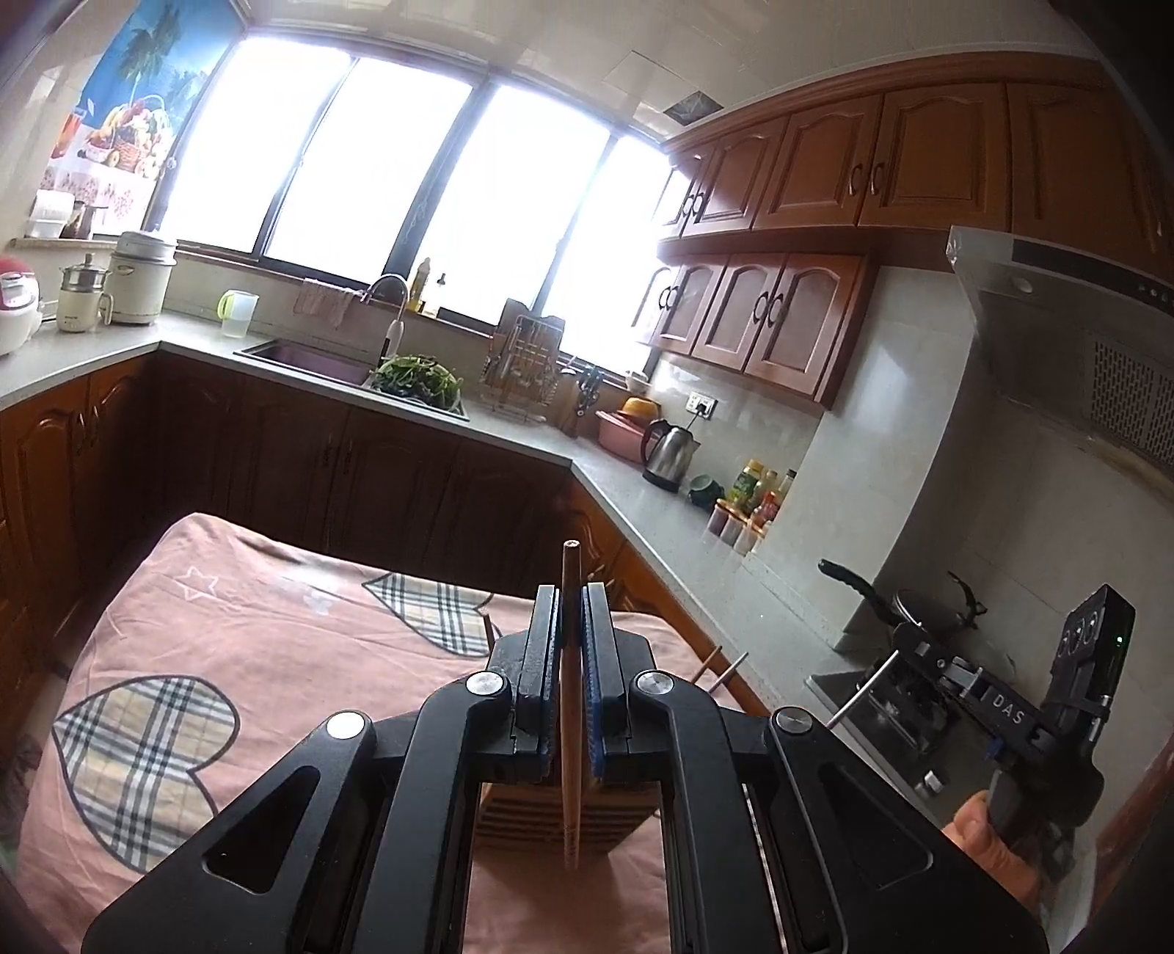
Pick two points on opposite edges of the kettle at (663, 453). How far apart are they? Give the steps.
Actual size ~ 19.1 cm
Edge pixels: (641, 443), (688, 465)
Size in the image = sqrt((688 - 641)**2 + (465 - 443)**2) = 52 px
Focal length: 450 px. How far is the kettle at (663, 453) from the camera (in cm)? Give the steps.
Depth = focal length * actual size / size in the image = 450 * 19.1 / 52 = 165.3 cm
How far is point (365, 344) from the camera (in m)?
1.60
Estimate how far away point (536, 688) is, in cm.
7.9
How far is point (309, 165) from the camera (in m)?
1.41
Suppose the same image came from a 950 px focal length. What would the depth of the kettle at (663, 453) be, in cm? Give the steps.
Depth = focal length * actual size / size in the image = 950 * 19.1 / 52 = 348.9 cm
